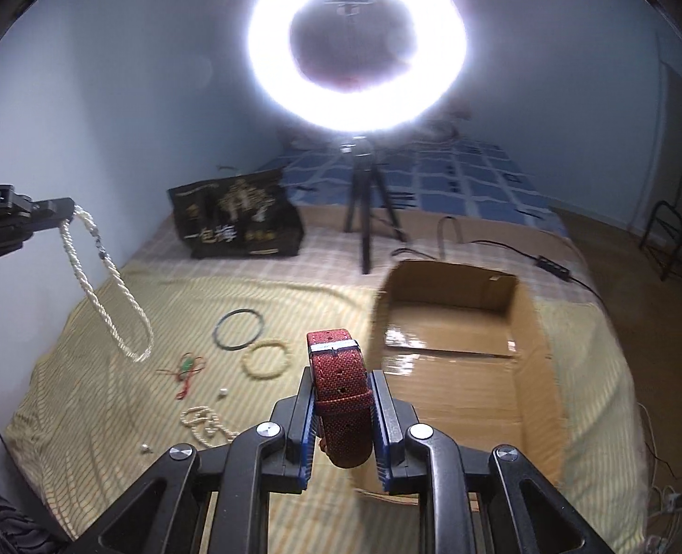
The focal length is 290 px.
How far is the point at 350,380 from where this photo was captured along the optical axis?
100 millimetres

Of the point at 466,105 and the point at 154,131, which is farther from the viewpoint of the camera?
the point at 466,105

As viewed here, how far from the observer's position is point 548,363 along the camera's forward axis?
21.0 cm

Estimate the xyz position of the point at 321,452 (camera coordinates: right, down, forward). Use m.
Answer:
(-0.018, 0.162, 0.230)

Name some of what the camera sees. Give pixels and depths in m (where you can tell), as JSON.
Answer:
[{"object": "empty cardboard box", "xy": [538, 373], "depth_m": 0.223}, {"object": "red watch strap", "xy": [340, 396], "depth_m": 0.097}, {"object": "checked blanket", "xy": [326, 248], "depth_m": 0.497}, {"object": "black tripod", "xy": [365, 210], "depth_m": 0.422}, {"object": "black printed bag", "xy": [240, 221], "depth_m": 0.464}, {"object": "pearl rope necklace", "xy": [104, 294]}]

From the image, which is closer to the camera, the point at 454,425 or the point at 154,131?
the point at 454,425

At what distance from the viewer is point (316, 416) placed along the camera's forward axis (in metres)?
0.094

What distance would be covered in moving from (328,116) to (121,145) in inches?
20.03

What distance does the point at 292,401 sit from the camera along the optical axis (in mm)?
92

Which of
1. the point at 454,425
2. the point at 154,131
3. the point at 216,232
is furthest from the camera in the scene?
the point at 154,131

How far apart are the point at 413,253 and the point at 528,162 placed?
143.9 centimetres

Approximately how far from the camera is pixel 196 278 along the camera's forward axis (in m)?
0.448

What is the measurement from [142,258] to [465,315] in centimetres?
65.0

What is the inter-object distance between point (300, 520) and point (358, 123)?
0.456 m

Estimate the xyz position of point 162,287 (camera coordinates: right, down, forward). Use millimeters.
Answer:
(-320, 12, 443)

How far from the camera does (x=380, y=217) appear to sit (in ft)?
1.888

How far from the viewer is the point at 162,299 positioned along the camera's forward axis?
1.377 feet

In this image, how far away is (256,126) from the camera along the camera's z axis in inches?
38.43
